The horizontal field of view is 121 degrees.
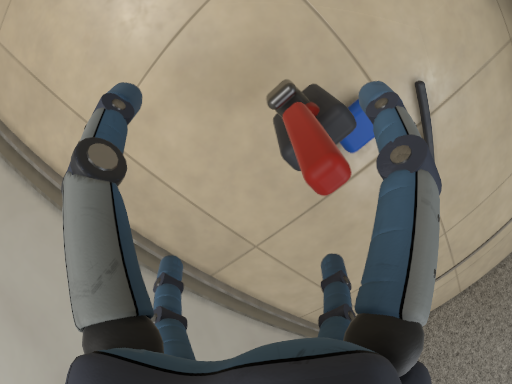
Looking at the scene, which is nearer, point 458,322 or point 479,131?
point 479,131

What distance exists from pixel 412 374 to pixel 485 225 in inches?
55.49

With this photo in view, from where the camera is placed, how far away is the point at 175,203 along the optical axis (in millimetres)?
718

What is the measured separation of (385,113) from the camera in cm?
7.7

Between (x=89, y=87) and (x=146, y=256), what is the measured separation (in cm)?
58.7

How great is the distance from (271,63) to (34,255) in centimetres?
82.1

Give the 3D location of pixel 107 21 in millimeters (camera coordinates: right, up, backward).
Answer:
(-357, 410, -401)

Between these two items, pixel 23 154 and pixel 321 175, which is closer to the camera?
pixel 321 175

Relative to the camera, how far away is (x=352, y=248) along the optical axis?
856 mm

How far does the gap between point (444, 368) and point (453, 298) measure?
0.55m

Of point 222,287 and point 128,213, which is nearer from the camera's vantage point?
point 128,213

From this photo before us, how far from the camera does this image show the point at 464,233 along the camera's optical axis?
0.86 metres

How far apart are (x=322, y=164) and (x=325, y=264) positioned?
72 mm

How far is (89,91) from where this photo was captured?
19.67 inches

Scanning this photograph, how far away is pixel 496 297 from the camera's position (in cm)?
99.7

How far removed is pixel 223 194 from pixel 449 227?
3.189ft

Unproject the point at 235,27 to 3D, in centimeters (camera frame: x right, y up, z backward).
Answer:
(-4.5, 35.9, -44.2)

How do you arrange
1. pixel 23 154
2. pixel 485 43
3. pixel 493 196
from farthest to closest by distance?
1. pixel 493 196
2. pixel 23 154
3. pixel 485 43

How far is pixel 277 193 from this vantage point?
0.70 metres

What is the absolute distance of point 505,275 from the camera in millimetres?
1017

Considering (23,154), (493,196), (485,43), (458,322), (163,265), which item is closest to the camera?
(163,265)

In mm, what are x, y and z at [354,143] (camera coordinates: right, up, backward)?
(246, 121, -561)

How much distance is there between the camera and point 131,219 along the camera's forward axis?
2.482 feet
